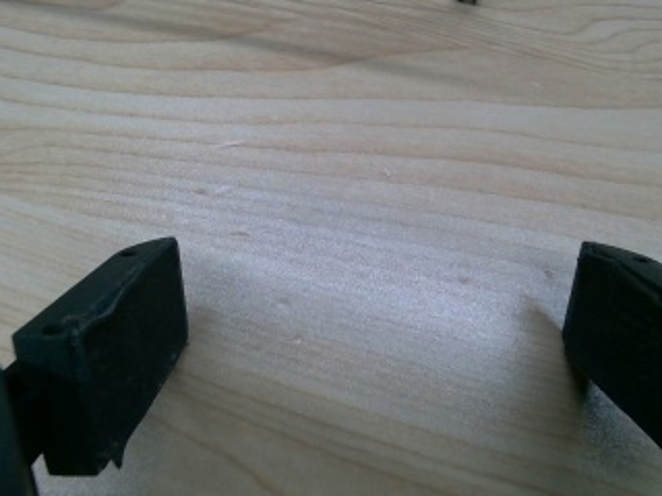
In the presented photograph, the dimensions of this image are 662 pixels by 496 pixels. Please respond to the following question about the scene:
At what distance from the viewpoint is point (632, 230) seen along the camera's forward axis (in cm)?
11.0

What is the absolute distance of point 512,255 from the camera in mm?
108

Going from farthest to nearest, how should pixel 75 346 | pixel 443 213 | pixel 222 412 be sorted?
pixel 443 213 > pixel 222 412 > pixel 75 346

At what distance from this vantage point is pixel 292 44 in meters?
0.14

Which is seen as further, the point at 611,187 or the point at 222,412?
the point at 611,187

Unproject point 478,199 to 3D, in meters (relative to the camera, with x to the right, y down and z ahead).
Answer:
(0.038, -0.012, 0.115)

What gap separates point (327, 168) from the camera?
0.393ft

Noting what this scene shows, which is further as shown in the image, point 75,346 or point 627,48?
point 627,48

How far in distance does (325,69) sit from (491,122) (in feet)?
0.17

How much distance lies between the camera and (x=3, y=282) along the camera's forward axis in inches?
4.18

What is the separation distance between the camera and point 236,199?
0.379 feet

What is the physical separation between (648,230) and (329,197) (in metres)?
0.08

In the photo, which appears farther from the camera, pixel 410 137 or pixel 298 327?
pixel 410 137

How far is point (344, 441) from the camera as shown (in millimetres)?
90

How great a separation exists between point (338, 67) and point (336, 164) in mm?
37

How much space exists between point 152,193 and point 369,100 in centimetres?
6.6

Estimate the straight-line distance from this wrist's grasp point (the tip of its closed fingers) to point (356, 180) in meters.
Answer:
0.03

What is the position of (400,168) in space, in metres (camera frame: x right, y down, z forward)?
(0.018, -0.021, 0.119)

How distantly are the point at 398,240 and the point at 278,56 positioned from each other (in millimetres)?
72

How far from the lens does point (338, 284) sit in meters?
0.10

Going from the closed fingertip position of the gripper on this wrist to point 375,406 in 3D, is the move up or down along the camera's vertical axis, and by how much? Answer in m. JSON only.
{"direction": "down", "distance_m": 0.026}

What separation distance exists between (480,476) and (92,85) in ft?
0.47

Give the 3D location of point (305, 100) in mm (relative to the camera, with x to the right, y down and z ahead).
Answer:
(-7, -43, 130)

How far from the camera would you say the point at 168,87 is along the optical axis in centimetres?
13.3

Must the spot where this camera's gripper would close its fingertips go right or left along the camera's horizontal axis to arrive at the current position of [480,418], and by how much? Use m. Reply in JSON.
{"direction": "right", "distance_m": 0.021}

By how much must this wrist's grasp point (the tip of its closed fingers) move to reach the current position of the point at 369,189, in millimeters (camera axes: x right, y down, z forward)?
(0, -22, 4)

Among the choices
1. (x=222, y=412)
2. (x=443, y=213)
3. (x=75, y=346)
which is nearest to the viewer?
(x=75, y=346)
